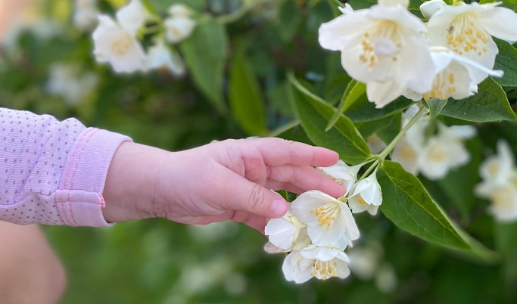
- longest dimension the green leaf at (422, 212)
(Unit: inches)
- Approx. 2.8 in.
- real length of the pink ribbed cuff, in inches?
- Approx. 2.1 in.
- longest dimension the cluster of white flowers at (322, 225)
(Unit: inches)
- Approx. 2.7 in.
